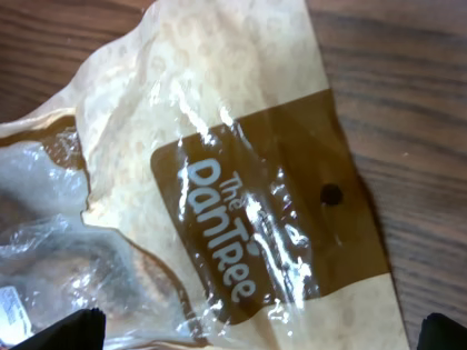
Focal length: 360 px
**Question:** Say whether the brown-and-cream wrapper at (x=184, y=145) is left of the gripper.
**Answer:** yep

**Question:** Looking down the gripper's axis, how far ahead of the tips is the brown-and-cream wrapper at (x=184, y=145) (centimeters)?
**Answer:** 5.0

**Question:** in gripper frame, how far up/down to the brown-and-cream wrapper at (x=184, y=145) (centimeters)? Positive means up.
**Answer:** 3.6

